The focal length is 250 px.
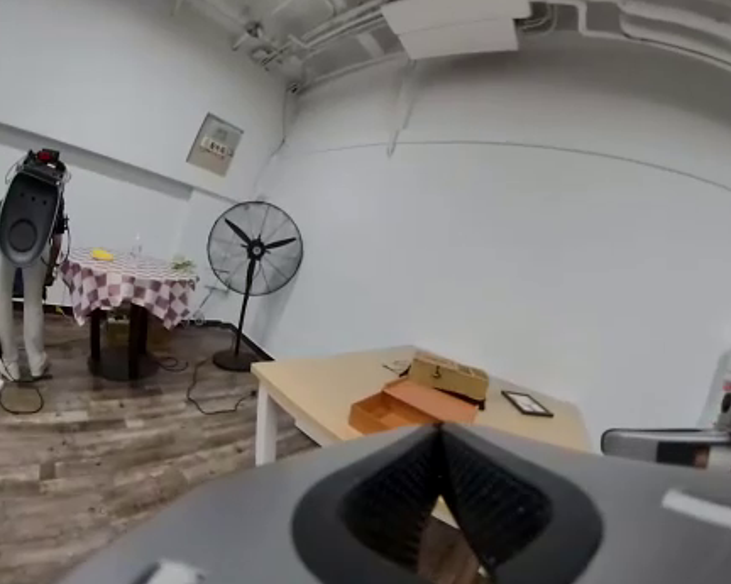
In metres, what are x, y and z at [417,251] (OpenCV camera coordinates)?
(0.323, -0.263, 1.594)

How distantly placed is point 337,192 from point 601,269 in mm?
2011

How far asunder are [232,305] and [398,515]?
11.251 feet

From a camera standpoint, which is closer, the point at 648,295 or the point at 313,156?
the point at 648,295

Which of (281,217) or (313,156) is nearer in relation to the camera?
(281,217)

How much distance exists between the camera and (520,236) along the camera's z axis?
1188mm

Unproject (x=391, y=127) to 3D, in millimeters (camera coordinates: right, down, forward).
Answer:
(157, -1325, 1868)

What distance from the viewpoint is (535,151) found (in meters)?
1.172

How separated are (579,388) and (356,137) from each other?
2.501m

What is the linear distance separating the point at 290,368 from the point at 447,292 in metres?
0.980

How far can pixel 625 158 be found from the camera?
836 millimetres

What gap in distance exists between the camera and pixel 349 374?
0.876m

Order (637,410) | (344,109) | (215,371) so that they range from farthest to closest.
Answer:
(344,109) → (215,371) → (637,410)

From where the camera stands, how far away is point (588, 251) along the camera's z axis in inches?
37.48

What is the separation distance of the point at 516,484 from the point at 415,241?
1.634 meters

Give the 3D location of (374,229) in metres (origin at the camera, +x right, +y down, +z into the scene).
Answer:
(0.059, -0.456, 1.844)

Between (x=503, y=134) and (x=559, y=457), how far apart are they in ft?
5.969

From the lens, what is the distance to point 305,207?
241.1cm

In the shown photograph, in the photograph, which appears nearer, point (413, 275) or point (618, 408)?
point (618, 408)

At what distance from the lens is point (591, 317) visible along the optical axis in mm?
913

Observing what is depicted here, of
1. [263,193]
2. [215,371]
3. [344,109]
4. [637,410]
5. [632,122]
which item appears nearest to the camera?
[637,410]

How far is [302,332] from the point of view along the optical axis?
2.225 m

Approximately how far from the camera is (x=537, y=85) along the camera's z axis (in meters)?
1.187
